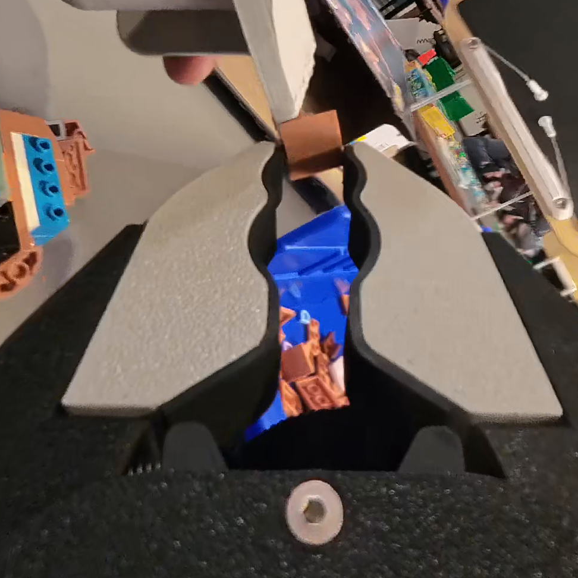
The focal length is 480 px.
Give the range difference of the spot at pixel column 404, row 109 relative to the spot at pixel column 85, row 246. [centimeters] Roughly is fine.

The spot at pixel column 404, row 109 sits 22 centimeters further back.

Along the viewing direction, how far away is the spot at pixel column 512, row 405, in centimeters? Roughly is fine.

Somewhere near 7 centimeters.

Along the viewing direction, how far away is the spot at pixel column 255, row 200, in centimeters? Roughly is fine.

The depth is 10 centimeters.

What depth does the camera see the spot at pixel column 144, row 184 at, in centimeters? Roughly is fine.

About 24 centimeters.

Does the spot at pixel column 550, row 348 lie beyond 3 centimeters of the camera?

Yes

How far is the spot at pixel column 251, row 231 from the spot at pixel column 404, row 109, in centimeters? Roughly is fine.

Approximately 39 centimeters.

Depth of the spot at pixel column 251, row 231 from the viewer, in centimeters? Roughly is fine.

Looks like 9 centimeters.

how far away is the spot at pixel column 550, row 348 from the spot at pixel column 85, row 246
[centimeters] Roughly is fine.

About 18 centimeters, straight-line.

